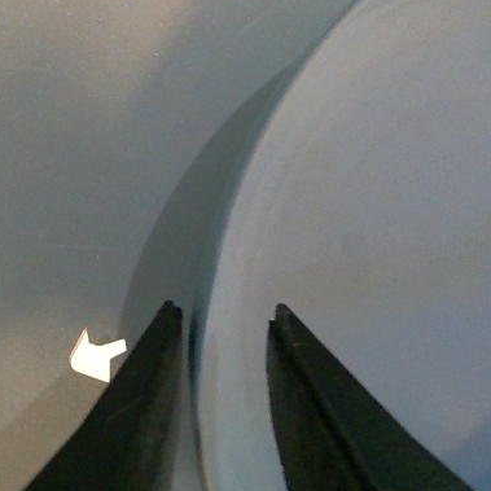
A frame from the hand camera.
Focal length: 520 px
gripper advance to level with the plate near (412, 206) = 1.7 inches
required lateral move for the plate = Right
